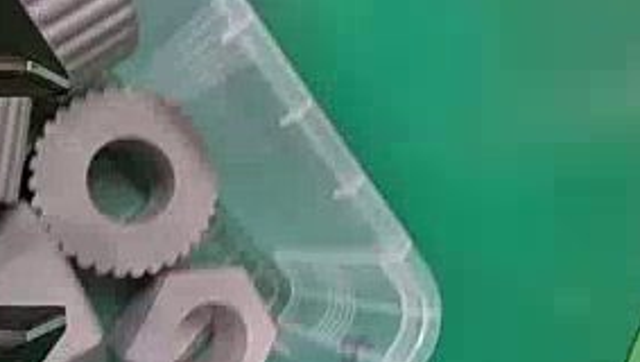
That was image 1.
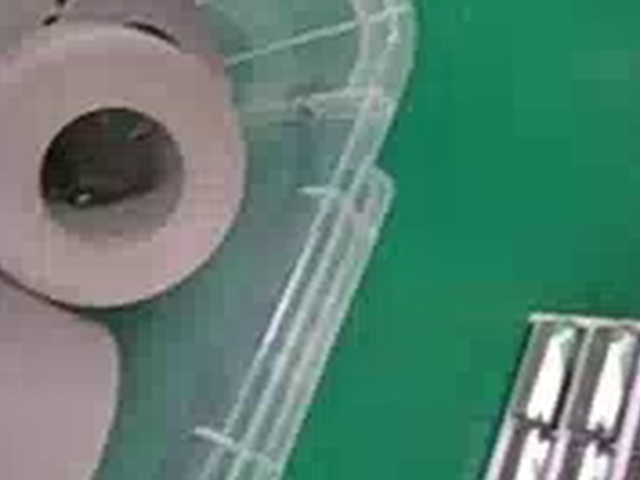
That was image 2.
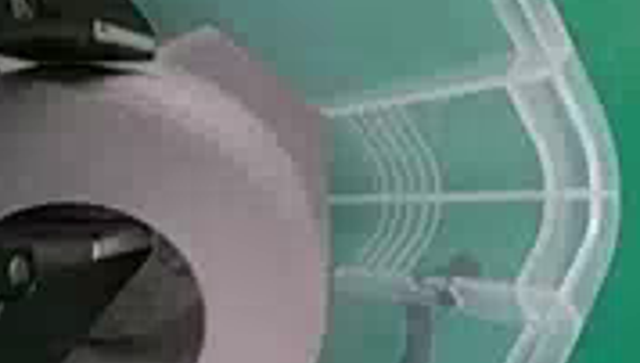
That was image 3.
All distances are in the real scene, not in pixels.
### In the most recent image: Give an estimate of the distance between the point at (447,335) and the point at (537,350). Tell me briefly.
3 cm or so.

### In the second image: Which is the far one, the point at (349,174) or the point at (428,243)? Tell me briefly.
Looks like the point at (428,243).

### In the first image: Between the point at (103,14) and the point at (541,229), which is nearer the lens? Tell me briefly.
The nearer one is the point at (103,14).

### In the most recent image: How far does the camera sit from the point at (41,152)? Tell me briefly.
Close to 15 cm.

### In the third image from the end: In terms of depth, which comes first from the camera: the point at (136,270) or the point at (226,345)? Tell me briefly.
It's the point at (136,270).

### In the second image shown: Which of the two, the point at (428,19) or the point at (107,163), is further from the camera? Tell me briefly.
It's the point at (428,19).

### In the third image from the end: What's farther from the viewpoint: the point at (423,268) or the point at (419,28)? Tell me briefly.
The point at (419,28) is further away.

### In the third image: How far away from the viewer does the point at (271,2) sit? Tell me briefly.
I'd say 24 cm.

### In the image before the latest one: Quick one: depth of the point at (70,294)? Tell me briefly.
Estimated at 26 cm.

